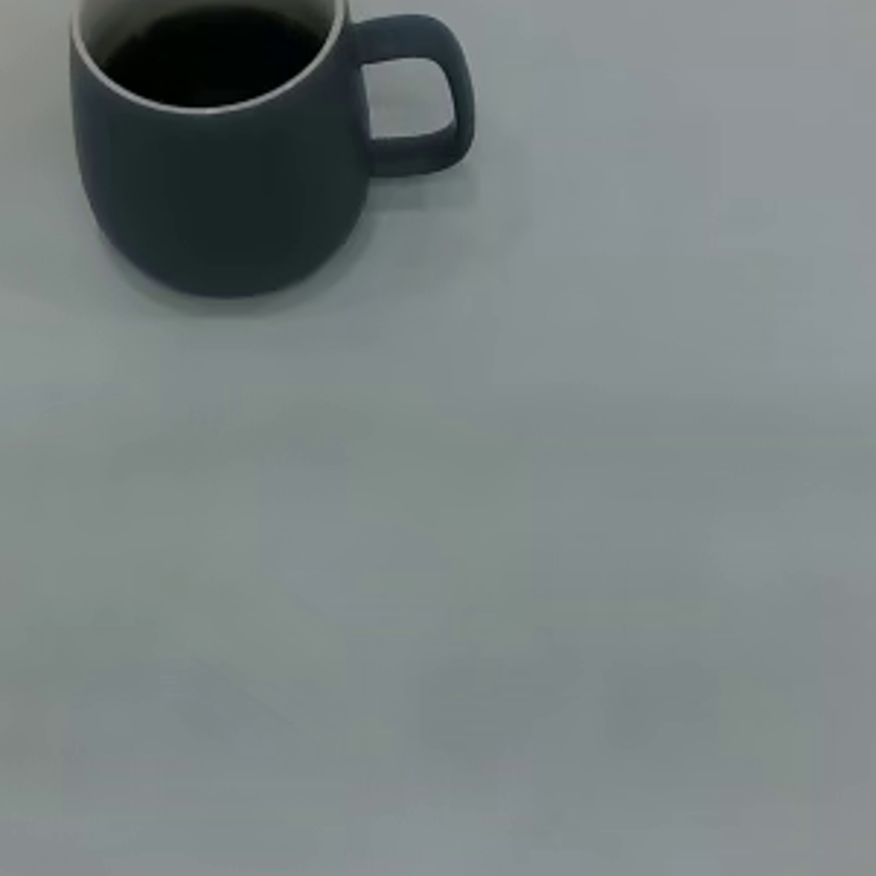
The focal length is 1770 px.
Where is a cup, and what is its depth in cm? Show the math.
Pixel: (225, 187)
Opposite edges: (90, 205), (347, 10)
Size in pixels = sqrt((347 - 90)**2 + (205 - 10)**2) = 323 px
Physical size ~ 10.5 cm
Depth = focal length * physical size / size in pixels = 1770 * 10.5 / 323 = 57.5 cm
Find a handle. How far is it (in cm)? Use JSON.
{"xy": [400, 36], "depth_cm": 55.1}
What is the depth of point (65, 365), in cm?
56.8
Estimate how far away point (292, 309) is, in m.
0.579
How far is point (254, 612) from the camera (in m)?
0.523
